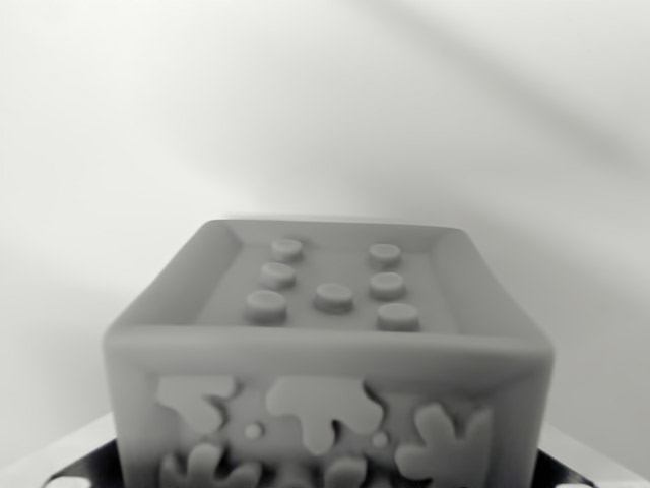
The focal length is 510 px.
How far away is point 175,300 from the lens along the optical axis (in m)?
0.078

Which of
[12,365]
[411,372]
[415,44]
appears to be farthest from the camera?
[12,365]

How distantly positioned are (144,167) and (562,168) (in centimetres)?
9.0

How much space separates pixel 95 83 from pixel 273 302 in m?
0.065

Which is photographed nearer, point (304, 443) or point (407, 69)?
point (304, 443)

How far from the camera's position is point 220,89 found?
4.21 inches

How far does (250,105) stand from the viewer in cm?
10.8

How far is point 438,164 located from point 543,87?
0.026 metres

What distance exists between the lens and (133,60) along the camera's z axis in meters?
0.105

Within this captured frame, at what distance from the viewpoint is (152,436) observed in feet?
0.240

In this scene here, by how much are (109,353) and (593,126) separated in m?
0.101

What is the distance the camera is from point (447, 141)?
11.0 cm

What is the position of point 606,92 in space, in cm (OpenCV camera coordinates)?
(5.6, -3.2, 10.7)

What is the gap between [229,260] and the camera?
0.096 meters

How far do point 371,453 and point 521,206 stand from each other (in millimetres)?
66

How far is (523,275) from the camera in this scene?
0.118 meters

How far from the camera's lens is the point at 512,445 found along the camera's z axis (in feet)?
0.241

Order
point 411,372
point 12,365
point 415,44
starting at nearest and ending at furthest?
point 411,372, point 415,44, point 12,365

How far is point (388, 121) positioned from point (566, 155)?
3.9 cm

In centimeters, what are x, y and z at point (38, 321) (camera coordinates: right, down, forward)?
(-6.9, 1.8, 12.1)

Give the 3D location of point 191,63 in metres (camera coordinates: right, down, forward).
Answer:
(-0.029, -0.037, 0.105)

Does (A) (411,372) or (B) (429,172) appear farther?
(B) (429,172)

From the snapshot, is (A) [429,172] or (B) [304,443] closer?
(B) [304,443]
